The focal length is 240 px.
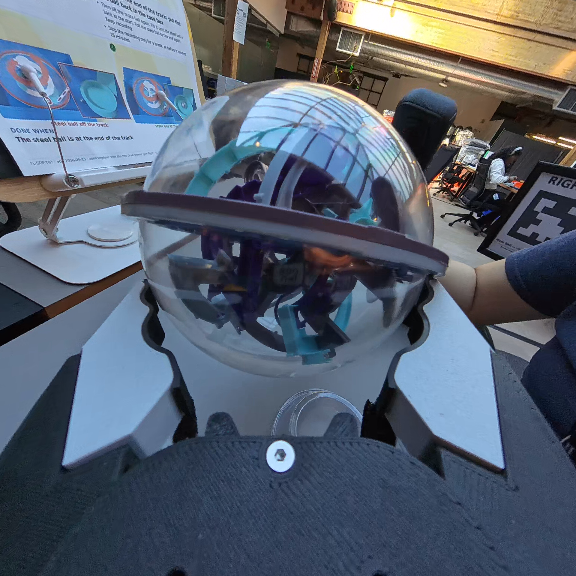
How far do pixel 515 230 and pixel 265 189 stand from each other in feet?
3.529

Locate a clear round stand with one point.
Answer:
(314,411)

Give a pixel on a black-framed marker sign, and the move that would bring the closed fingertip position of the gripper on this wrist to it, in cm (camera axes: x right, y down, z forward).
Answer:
(542, 212), offset (79.2, -22.1, 59.8)

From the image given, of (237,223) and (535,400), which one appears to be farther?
(535,400)

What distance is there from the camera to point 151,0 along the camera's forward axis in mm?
301

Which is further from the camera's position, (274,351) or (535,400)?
(535,400)

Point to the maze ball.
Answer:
(286, 218)

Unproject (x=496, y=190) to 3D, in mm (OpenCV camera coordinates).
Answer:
(3114, -1448, 3606)

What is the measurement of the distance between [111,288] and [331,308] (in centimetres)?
34.6

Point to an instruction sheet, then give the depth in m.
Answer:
(78, 78), 0.246 m

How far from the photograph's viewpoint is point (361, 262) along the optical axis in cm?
8.6

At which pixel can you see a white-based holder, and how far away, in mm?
[71, 249], 359 mm

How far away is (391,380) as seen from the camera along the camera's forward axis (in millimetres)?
69

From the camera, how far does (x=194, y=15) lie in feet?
14.487

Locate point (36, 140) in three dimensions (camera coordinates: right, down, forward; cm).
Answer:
(-23.1, -13.5, 22.2)

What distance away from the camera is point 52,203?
306 millimetres

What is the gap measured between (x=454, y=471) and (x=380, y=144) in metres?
0.109

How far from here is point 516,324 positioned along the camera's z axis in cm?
203.4

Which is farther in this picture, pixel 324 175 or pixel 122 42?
pixel 122 42

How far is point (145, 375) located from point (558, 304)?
509mm

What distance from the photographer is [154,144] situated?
325 millimetres

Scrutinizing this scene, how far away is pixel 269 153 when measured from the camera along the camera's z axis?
0.298 ft
